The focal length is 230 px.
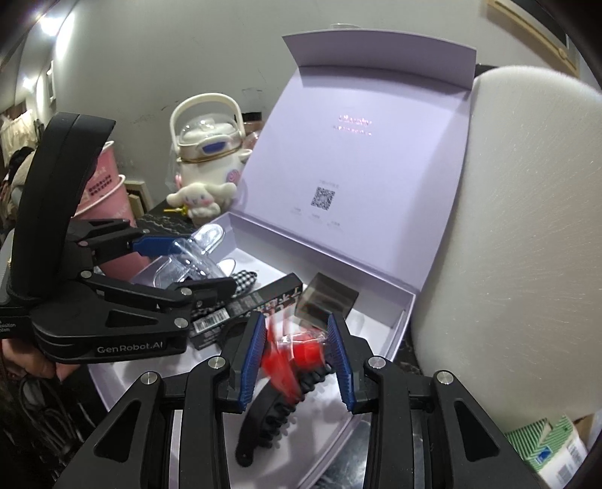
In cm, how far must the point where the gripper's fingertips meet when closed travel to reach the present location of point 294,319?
8.8

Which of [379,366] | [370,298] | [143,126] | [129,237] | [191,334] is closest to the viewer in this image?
[379,366]

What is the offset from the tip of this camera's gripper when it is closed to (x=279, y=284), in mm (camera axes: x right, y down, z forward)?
(-17, -10, 88)

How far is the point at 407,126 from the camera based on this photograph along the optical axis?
0.574ft

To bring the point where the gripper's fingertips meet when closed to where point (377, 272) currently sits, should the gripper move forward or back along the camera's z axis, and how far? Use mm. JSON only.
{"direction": "forward", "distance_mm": 55}

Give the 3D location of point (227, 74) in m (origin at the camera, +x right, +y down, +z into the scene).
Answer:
(-0.157, -0.413, 0.387)

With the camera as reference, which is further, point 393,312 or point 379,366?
point 393,312

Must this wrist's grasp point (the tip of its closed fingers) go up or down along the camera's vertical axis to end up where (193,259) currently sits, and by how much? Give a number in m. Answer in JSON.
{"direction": "up", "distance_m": 0.034}

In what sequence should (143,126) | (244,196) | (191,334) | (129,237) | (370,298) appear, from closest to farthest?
(129,237), (191,334), (370,298), (244,196), (143,126)

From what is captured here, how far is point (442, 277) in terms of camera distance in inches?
6.43

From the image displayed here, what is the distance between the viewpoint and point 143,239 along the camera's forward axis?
15.4cm

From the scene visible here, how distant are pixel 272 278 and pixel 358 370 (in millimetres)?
188

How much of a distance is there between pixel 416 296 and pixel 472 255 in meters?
0.06

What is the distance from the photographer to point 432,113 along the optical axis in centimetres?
16.3

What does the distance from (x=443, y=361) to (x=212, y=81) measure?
65.1 centimetres

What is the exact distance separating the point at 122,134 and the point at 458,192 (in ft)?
3.46

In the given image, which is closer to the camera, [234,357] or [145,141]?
[234,357]

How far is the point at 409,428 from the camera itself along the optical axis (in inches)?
1.76

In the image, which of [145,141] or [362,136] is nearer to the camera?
[362,136]

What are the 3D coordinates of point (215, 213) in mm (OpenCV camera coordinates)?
(-97, -51, 260)

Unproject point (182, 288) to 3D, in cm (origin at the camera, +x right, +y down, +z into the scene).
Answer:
(-6.7, 1.8, 12.3)

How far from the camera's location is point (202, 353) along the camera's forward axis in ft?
0.62

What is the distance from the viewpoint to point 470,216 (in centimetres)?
13.9

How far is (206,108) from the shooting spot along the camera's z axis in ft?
1.51

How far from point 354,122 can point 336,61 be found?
106 mm

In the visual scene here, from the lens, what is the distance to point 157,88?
459mm

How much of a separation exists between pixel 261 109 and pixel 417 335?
49.6 centimetres
